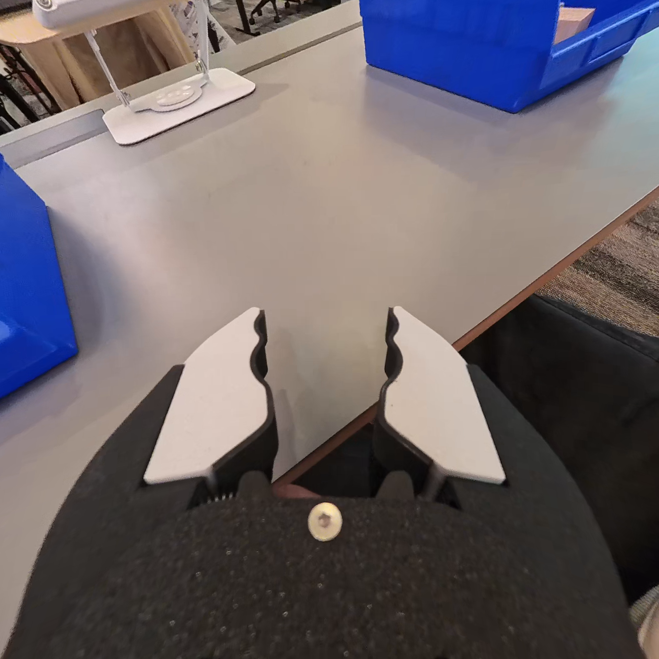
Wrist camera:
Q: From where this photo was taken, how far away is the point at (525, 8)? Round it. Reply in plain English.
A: The range from the camera to the point at (525, 8) is 24 centimeters.
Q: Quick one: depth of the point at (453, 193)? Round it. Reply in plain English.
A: The photo places the point at (453, 193) at a depth of 24 centimeters.
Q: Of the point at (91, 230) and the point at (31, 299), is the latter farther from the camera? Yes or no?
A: no
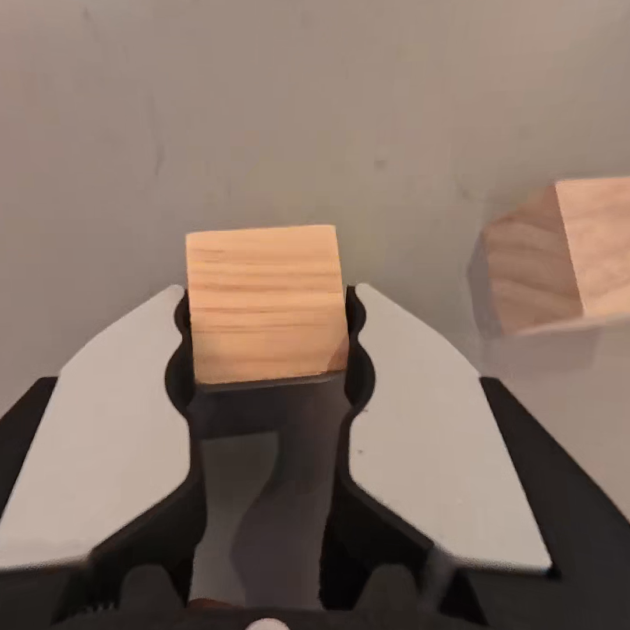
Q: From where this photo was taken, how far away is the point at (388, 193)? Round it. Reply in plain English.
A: The range from the camera to the point at (388, 193) is 17 centimeters.
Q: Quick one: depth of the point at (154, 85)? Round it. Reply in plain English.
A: The photo places the point at (154, 85) at a depth of 16 centimeters.
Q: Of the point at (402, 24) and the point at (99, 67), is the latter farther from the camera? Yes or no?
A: no
